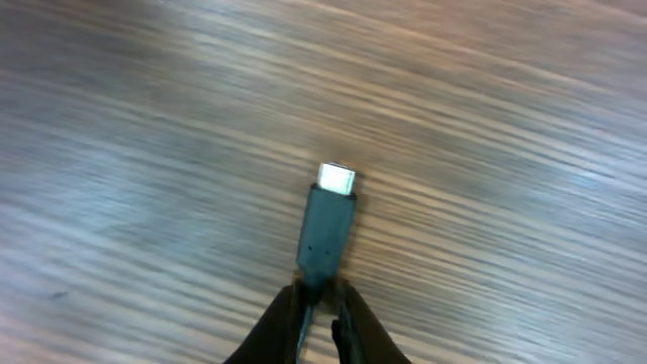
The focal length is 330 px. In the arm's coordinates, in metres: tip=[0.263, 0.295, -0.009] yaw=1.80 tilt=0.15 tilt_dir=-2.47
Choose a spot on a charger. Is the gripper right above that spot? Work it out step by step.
Charger: pixel (326, 232)
Going straight down, the gripper lands at: (319, 301)
Error right in the image ≈ 0.001 m
Error up in the image ≈ 0.022 m
Image right, in the arm's axes = (cos(yaw), sin(yaw)) = (cos(1.80), sin(1.80)) = (-0.227, 0.974)
Image up, in the arm's axes = (-sin(yaw), cos(yaw)) = (-0.974, -0.227)
Move = error right × image right + error up × image up = 0.001 × (-0.227, 0.974) + 0.022 × (-0.974, -0.227) = (-0.022, -0.004) m
New position = tip + move = (0.263, 0.295) + (-0.022, -0.004) = (0.241, 0.291) m
Length of the move = √((-0.022)² + (-0.004)²) = 0.022 m
Lined up (within 0.02 m)? 0.022 ≥ 0.02, so no
